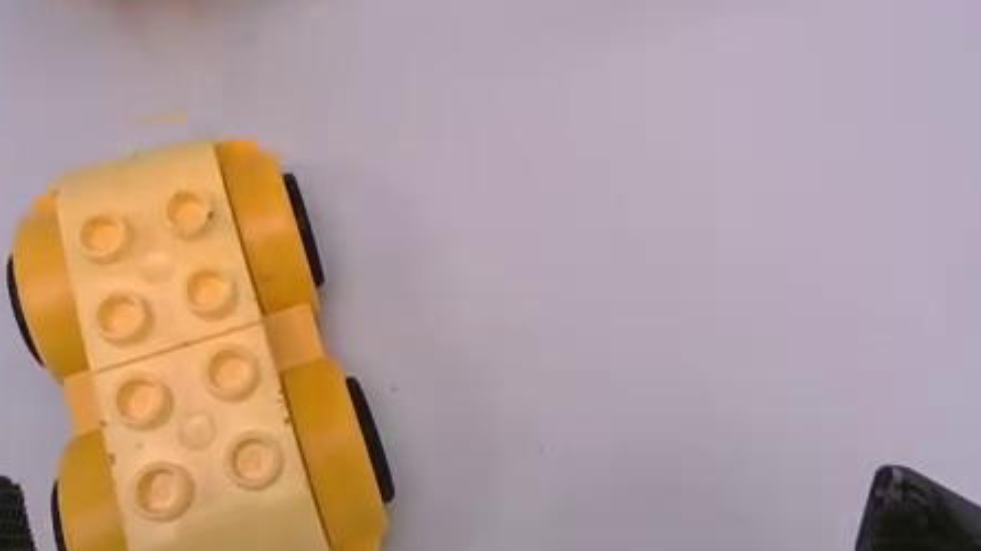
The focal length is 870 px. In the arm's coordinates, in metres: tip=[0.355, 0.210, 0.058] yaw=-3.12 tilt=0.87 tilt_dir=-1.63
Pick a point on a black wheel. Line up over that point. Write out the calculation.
Black wheel: pixel (353, 386)
Going straight down, the gripper lands at: (403, 549)
Offset right in the picture ≈ -0.011 m
Offset up in the picture ≈ 0.029 m
Picture right, in the arm's axes = (cos(yaw), sin(yaw)) = (cos(-3.12), sin(-3.12)) = (-1.000, -0.022)
Picture up, in the arm's axes = (-sin(yaw), cos(yaw)) = (0.022, -1.000)
Move = offset right * picture right + offset up * picture up = -0.011 * (-1.000, -0.022) + 0.029 * (0.022, -1.000) = (0.012, -0.029) m
Target = tip + move = (0.355, 0.210) + (0.012, -0.029) = (0.367, 0.181) m
Distance to move = sqrt(0.012^2 + (-0.029)^2) = 0.031 m
Lined up to begin with (within 0.02 m)? 0.031 >= 0.02, so no
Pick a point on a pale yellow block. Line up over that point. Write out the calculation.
Pale yellow block: pixel (157, 269)
Going straight down, the gripper lands at: (403, 549)
Offset right in the picture ≈ -0.048 m
Offset up in the picture ≈ 0.047 m
Picture right, in the arm's axes = (cos(yaw), sin(yaw)) = (cos(-3.12), sin(-3.12)) = (-1.000, -0.022)
Picture up, in the arm's axes = (-sin(yaw), cos(yaw)) = (0.022, -1.000)
Move = offset right * picture right + offset up * picture up = -0.048 * (-1.000, -0.022) + 0.047 * (0.022, -1.000) = (0.049, -0.046) m
Target = tip + move = (0.355, 0.210) + (0.049, -0.046) = (0.404, 0.164) m
Distance to move = sqrt(0.049^2 + (-0.046)^2) = 0.067 m
Lined up to begin with (within 0.02 m)? 0.067 >= 0.02, so no
